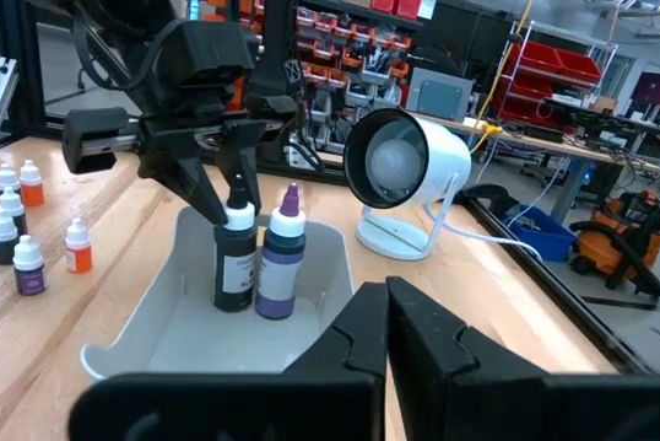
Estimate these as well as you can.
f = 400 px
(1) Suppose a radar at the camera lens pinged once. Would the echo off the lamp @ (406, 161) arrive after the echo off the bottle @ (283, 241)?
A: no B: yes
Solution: B
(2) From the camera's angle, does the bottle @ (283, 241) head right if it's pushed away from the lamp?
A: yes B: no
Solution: B
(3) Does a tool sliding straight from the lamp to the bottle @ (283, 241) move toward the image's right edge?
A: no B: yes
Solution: A
